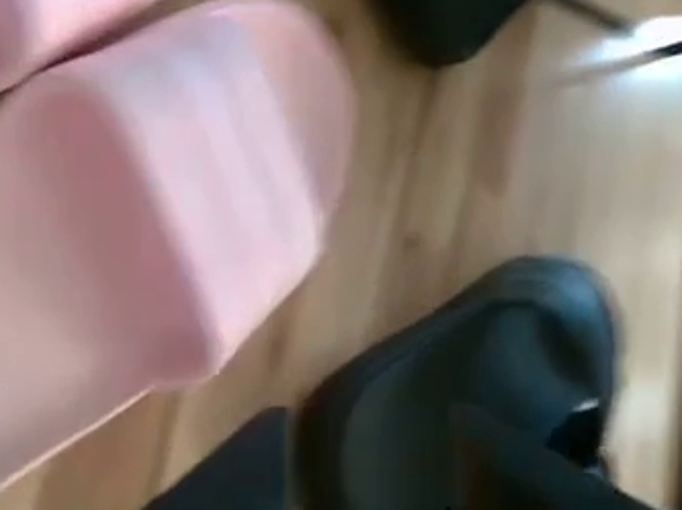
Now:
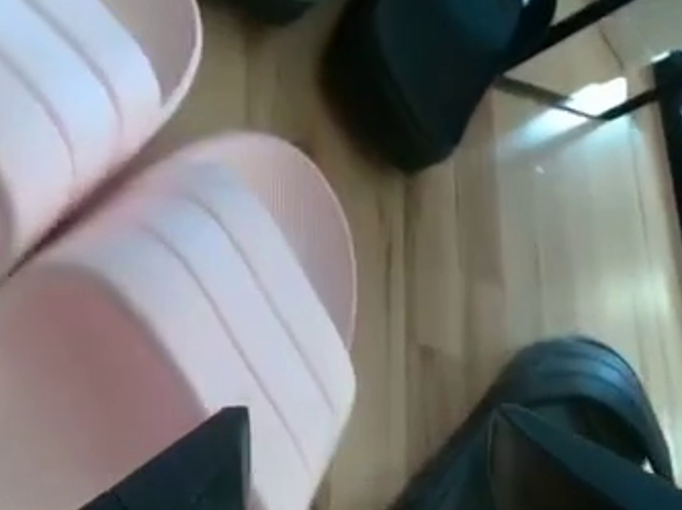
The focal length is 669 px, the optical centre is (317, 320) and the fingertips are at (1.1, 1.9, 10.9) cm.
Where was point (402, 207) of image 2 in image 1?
[419, 102]
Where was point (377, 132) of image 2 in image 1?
[410, 24]
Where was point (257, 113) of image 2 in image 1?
out of view
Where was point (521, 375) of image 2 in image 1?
[497, 280]
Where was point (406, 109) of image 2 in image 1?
[437, 4]
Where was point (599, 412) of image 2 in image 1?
[560, 328]
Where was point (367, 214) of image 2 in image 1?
[381, 99]
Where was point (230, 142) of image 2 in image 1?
[252, 4]
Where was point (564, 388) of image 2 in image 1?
[532, 298]
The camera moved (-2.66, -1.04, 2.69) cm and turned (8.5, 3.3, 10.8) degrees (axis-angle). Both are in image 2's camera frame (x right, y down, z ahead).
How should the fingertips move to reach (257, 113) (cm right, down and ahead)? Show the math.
Match in image 1: out of view, so can't triangulate
Depth by eye ≈ 26.2 cm
Right of the camera = (x − centre x) × depth / focal length = (257 − 317) × 26.2 / 669 = -2.3 cm
Down from the camera = (y − centre y) × depth / focal length = (113 − 320) × 26.2 / 669 = -8.1 cm
Offset = (right, down, depth) − fingertips = (-2.3, -8.1, 26.2) − (1.1, 1.9, 10.9) = (-3.4, -10.0, 15.3) cm
Would the fingertips close on that exact spot? no
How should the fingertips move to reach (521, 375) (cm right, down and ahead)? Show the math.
Match in image 1: (497, 280)
Lens distortion: small
Corrected for the turn = (497, 280) rotated by (-8.5, -3.3, -10.8) degrees = (455, 350)
Parallax in x = 455 − 521 = -66 px
Pixels from centre = 455 − 317 = 138 px
Depth = (focal length × move right − pixels from centre × move ahead) / parallax = (669 × (-2.66) − 138 × 2.69) / (-66) = (-1779.54 − 371.22) / (-66) = -2150.76 / (-66) = 32.6 cm
Right of the camera = (x − centre x) × depth / focal length = (521 − 317) × 32.6 / 669 = 9.9 cm
Down from the camera = (y − centre y) × depth / focal length = (375 − 320) × 32.6 / 669 = 2.7 cm
Offset = (right, down, depth) − fingertips = (9.9, 2.7, 32.6) − (1.1, 1.9, 10.9) = (8.8, 0.8, 21.7) cm
Would the fingertips close on that exact spot? no
